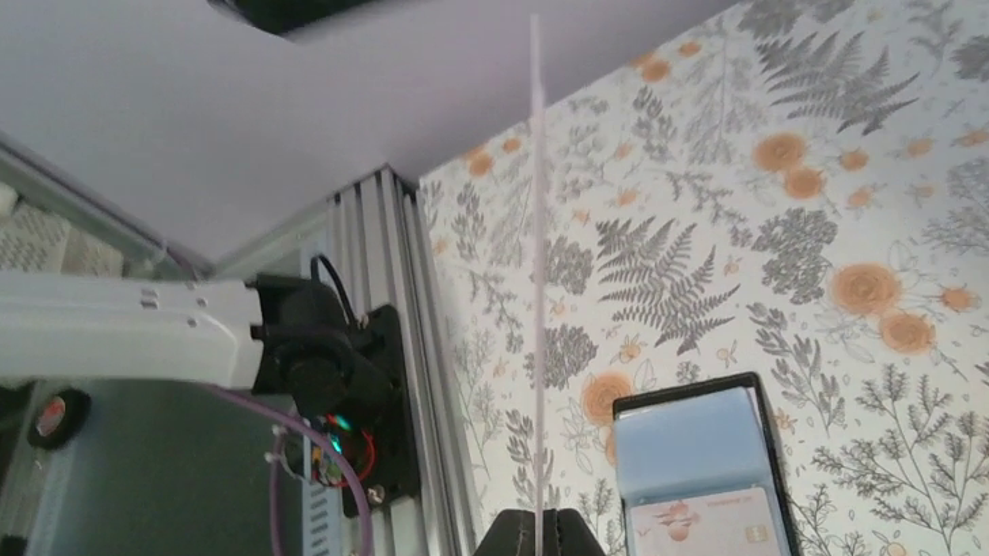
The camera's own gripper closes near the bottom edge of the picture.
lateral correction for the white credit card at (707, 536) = Right.
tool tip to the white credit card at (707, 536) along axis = 20 centimetres.
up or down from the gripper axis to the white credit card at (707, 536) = Down.
